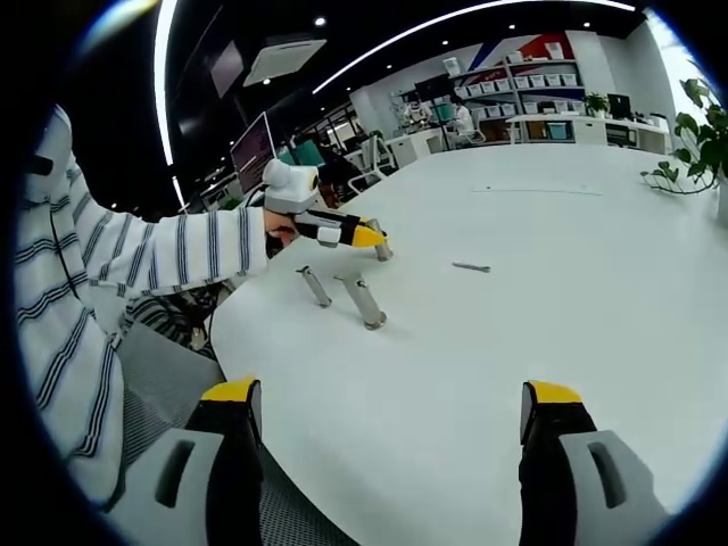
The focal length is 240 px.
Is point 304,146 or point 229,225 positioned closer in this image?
point 229,225

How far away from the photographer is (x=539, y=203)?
34.5cm

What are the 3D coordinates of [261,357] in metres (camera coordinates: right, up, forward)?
(-0.161, -0.109, 0.289)

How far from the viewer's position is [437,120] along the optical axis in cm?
330.7

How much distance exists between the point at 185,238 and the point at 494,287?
395 mm

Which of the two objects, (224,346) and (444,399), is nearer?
(444,399)

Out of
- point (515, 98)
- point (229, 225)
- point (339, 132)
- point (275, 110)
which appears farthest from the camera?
point (339, 132)

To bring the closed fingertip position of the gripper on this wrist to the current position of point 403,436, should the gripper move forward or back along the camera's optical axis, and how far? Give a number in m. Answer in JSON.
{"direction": "forward", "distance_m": 0.027}

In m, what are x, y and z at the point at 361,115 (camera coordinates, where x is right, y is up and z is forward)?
(-0.443, 4.079, 5.045)

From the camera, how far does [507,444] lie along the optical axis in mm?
116

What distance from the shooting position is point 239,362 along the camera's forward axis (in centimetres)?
29.9

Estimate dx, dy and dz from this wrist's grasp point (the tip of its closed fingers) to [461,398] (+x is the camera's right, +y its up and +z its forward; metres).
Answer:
(0.059, -0.030, 0.035)

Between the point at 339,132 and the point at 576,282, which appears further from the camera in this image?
the point at 339,132

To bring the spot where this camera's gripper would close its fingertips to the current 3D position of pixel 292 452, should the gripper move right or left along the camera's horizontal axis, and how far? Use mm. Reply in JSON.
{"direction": "left", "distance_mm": 80}

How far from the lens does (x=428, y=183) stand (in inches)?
25.32

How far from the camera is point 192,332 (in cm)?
57.8

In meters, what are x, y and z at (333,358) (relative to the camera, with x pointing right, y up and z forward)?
(-0.048, -0.086, 0.246)

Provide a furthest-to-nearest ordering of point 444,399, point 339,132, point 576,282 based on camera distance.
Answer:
point 339,132 > point 576,282 > point 444,399

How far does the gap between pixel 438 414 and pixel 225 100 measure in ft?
14.91

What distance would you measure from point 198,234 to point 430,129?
404.0 cm

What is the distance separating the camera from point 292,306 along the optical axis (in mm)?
368

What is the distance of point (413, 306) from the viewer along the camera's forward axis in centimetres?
26.7

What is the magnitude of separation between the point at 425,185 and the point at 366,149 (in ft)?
8.72

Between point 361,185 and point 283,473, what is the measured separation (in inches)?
92.95

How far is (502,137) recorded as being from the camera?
3.94 m

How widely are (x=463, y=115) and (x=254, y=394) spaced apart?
14.745 feet

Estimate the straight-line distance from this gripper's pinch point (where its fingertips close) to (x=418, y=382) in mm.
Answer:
73
